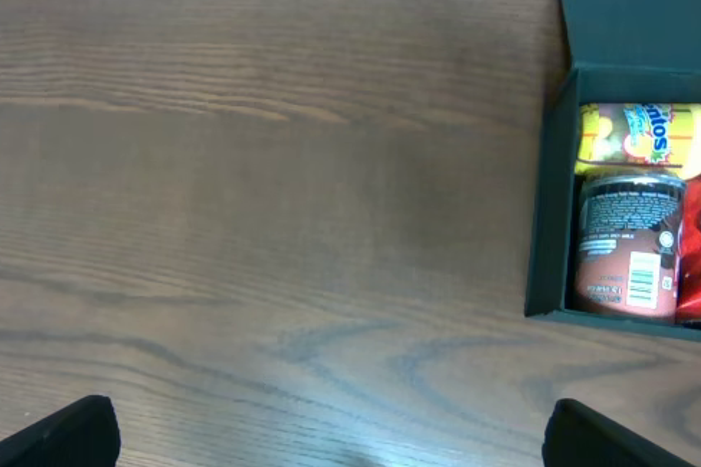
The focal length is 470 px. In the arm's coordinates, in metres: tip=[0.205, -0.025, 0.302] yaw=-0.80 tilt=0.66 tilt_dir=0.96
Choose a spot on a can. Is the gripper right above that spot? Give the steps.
Can: at (628, 255)
Where the gripper would land: (376, 366)
Error right in the image ≈ 0.175 m
Error up in the image ≈ 0.078 m
Image right, in the arm's axes = (cos(yaw), sin(yaw)) = (cos(-0.80), sin(-0.80)) = (0.697, -0.717)
Image up, in the arm's axes = (-sin(yaw), cos(yaw)) = (0.717, 0.697)
Move = error right × image right + error up × image up = 0.175 × (0.697, -0.717) + 0.078 × (0.717, 0.697) = (0.178, -0.071) m
Target = tip + move = (0.205, -0.025) + (0.178, -0.071) = (0.383, -0.096) m
Length of the move = √(0.178² + (-0.071)²) = 0.192 m
Lined up (within 0.02 m)? 0.192 ≥ 0.02, so no
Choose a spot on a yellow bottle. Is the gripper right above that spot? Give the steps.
Yellow bottle: at (637, 135)
Where the gripper would land: (376, 366)
Error right in the image ≈ 0.195 m
Error up in the image ≈ 0.169 m
Image right, in the arm's axes = (cos(yaw), sin(yaw)) = (cos(-0.80), sin(-0.80)) = (0.697, -0.717)
Image up, in the arm's axes = (-sin(yaw), cos(yaw)) = (0.717, 0.697)
Move = error right × image right + error up × image up = 0.195 × (0.697, -0.717) + 0.169 × (0.717, 0.697) = (0.257, -0.022) m
Target = tip + move = (0.205, -0.025) + (0.257, -0.022) = (0.462, -0.047) m
Length of the move = √(0.257² + (-0.022)²) = 0.258 m
Lined up (within 0.02 m)? 0.258 ≥ 0.02, so no
